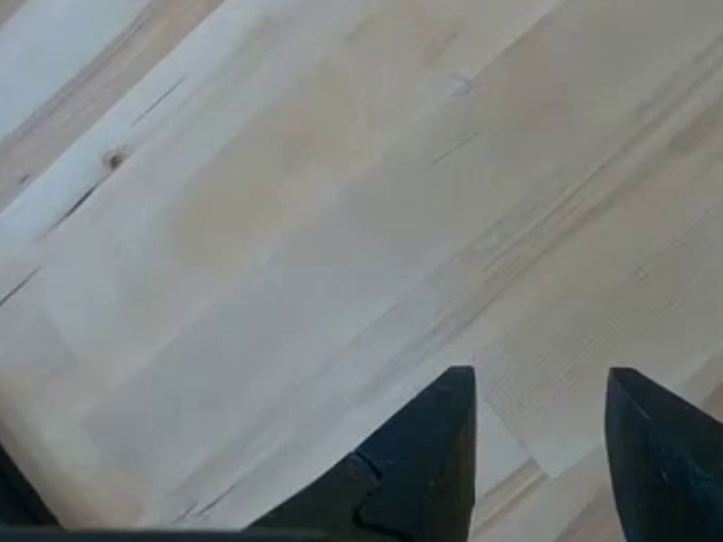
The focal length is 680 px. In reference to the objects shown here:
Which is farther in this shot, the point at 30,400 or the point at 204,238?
the point at 30,400

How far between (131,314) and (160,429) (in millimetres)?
48

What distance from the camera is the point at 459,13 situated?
252 millimetres

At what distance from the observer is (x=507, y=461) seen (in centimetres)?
24.8

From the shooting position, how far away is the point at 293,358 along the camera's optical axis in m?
0.273

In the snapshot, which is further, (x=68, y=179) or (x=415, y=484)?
(x=68, y=179)

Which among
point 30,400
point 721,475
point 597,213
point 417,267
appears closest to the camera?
point 721,475

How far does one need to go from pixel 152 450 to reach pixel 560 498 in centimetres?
16.3

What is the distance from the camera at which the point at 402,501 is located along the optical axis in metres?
0.064

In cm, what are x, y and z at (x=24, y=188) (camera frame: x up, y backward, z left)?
(3.4, -30.7, 13.5)

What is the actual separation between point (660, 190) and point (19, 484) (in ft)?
0.919

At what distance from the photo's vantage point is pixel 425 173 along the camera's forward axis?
10.09 inches

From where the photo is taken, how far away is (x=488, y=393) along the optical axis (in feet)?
0.819

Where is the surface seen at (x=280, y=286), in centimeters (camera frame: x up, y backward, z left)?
(-0.6, -27.4, 3.0)

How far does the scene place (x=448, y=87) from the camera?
0.831 feet

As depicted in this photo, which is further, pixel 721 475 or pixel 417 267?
pixel 417 267

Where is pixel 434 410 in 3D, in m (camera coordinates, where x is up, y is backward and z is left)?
(-0.018, -0.086, -0.009)

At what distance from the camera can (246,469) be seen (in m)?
0.279

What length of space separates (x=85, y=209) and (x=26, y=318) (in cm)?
5.2

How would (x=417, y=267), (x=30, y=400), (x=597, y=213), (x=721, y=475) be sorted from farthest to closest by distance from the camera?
(x=30, y=400) → (x=417, y=267) → (x=597, y=213) → (x=721, y=475)

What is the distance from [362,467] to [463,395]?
0.024 meters

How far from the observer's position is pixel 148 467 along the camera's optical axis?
29.2cm

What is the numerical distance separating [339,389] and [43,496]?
0.447ft
